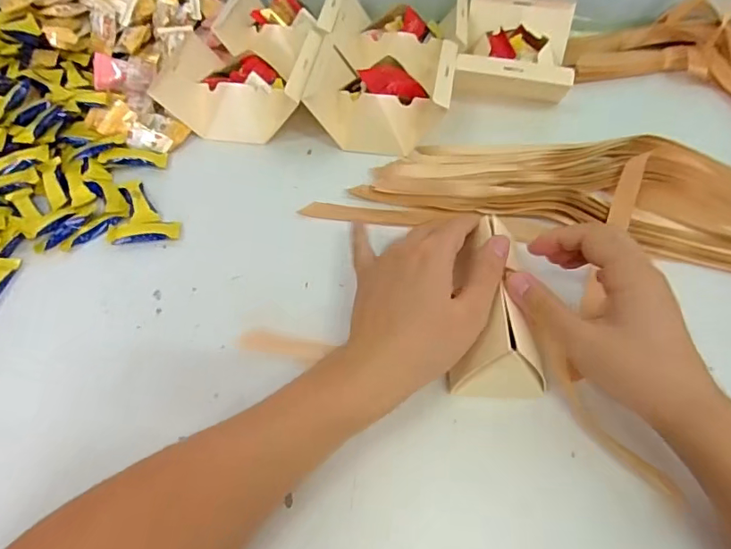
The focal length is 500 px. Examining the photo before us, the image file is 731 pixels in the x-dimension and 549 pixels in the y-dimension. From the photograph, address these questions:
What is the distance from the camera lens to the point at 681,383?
311mm

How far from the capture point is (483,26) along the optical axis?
0.624 metres

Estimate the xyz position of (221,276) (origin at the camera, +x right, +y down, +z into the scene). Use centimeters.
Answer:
(-13.1, 0.2, 45.6)

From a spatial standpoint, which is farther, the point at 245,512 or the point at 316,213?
the point at 316,213

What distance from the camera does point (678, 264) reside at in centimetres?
45.7

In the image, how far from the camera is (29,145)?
523mm

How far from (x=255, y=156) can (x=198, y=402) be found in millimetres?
281

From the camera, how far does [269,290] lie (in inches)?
17.72

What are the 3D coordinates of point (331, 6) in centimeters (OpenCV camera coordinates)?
(-4.1, -32.5, 61.1)

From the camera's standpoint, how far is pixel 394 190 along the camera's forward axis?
0.513m

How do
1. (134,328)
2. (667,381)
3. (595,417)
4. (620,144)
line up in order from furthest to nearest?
(620,144) > (134,328) > (595,417) > (667,381)

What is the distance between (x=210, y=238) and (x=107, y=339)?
127mm

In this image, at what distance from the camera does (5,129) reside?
510 millimetres

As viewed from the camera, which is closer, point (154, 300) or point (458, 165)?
point (154, 300)

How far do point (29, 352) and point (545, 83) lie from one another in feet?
1.826

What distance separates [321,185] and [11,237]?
11.63 inches

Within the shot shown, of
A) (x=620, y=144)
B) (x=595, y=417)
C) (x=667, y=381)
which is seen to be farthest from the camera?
(x=620, y=144)

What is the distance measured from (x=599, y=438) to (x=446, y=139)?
38.2 cm

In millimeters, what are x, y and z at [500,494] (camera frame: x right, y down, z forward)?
(95, 155, 355)

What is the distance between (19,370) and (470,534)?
14.52 inches

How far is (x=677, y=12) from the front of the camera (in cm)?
60.4

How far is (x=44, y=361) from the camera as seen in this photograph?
0.408 meters

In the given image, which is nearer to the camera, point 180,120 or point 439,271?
point 439,271
